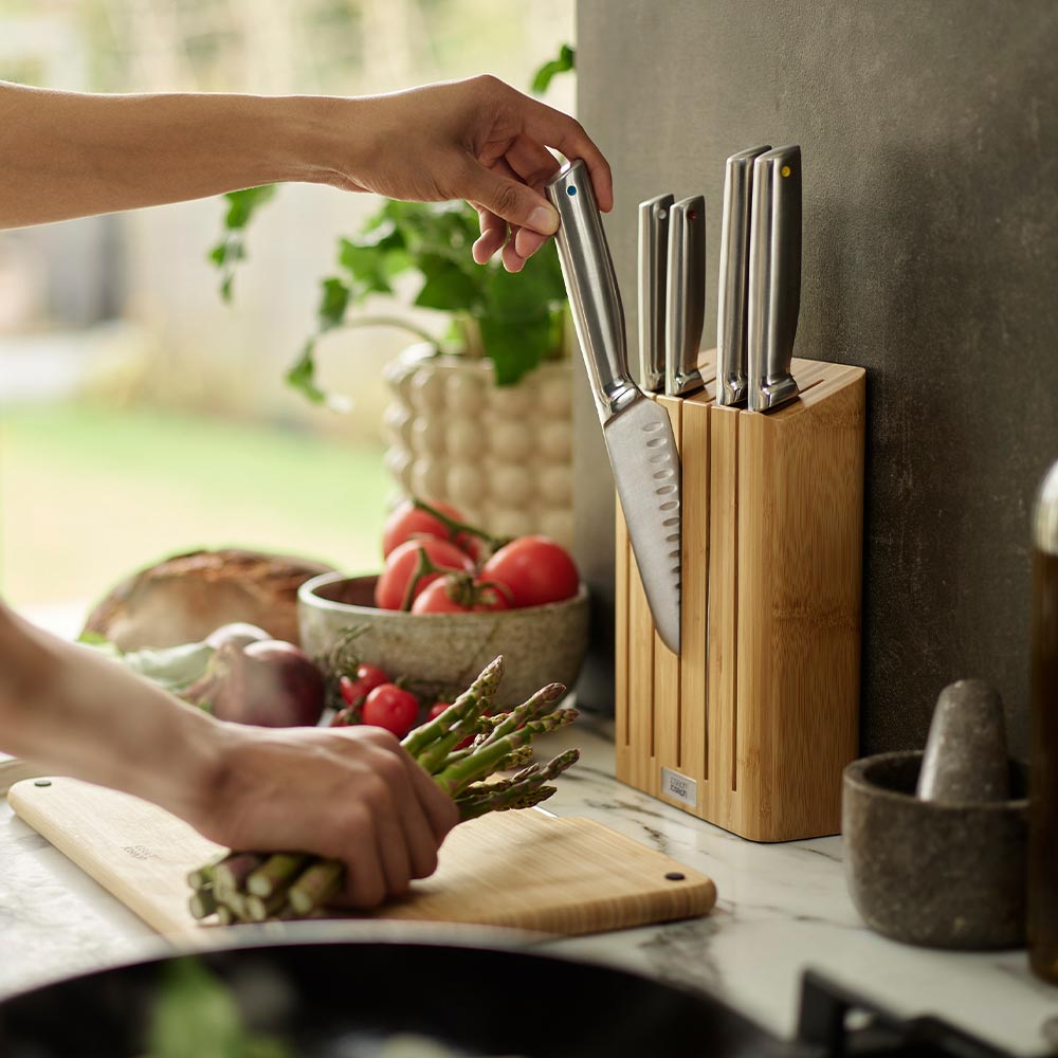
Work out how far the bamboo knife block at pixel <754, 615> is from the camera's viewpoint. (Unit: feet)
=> 3.8 feet.
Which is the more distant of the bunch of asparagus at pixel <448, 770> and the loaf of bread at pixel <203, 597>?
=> The loaf of bread.
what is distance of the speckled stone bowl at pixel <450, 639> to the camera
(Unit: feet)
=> 4.6 feet.
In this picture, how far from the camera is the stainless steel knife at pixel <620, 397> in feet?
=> 4.0 feet.
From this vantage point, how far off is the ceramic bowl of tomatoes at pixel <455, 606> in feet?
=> 4.6 feet.
